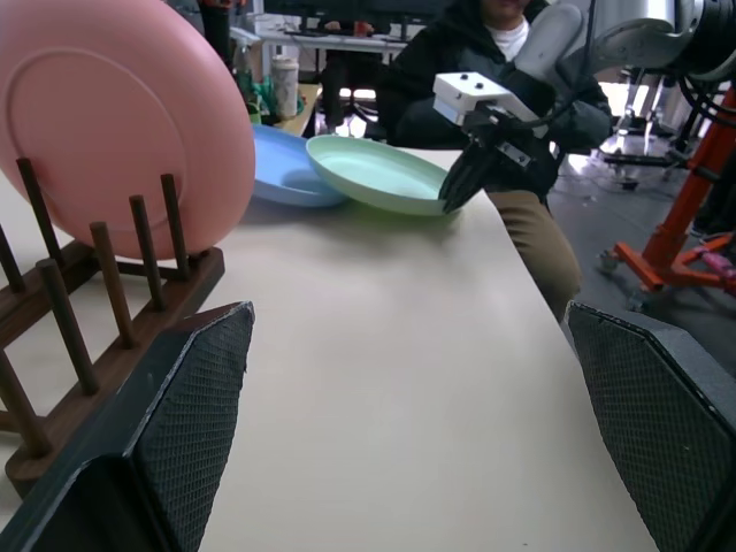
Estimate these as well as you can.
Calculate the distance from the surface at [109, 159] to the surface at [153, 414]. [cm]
about 30.4cm
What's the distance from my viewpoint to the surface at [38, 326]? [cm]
about 30.3cm
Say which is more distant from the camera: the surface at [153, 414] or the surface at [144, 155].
the surface at [144, 155]
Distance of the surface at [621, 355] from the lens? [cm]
about 7.9cm
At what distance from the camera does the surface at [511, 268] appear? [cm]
about 41.0cm
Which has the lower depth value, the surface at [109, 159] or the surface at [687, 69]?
the surface at [109, 159]
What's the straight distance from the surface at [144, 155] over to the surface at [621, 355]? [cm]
about 31.0cm
